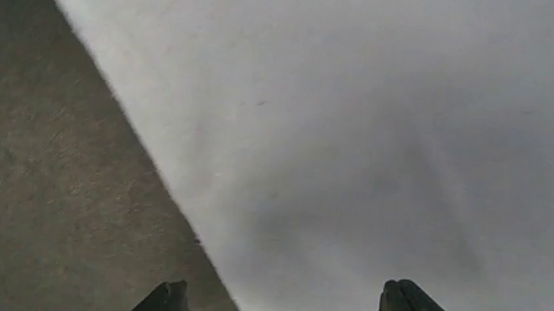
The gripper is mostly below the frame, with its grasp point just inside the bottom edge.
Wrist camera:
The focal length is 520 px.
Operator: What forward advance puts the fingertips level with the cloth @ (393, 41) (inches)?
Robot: 1.4 inches from the fingertips.
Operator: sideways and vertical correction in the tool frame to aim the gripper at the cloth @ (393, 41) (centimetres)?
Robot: It's 2.2 centimetres to the right and 4.1 centimetres up in the gripper's frame.
